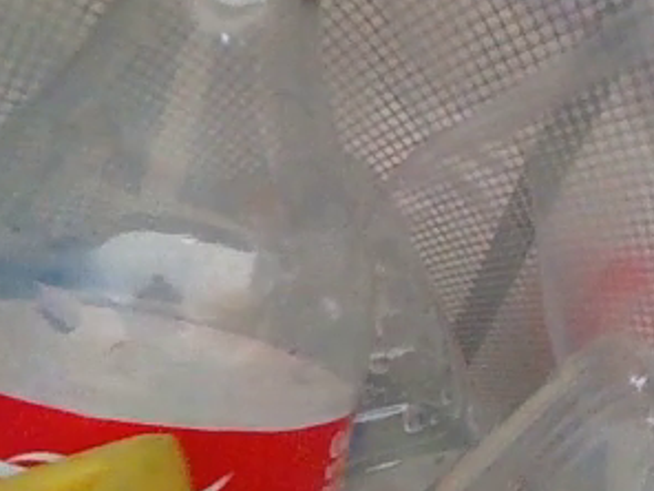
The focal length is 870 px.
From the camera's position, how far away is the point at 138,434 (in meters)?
0.101

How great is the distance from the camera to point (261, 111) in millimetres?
115

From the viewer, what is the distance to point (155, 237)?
4.10 inches

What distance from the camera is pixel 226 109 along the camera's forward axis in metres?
0.113

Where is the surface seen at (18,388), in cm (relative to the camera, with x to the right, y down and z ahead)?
(-3.3, 1.5, 9.9)

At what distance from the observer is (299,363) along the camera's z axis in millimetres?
112

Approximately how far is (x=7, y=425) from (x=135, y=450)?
0.058 ft

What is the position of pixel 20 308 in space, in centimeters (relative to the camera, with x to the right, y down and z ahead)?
(-3.4, 0.7, 10.3)

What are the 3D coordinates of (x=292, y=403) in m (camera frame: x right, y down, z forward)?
(-0.004, 0.019, 0.110)

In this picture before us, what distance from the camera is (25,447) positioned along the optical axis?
0.099 meters

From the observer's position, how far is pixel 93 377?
10.0cm

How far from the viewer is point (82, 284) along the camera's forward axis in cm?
10.2

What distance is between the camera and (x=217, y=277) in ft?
0.345

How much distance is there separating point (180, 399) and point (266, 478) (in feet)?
0.049
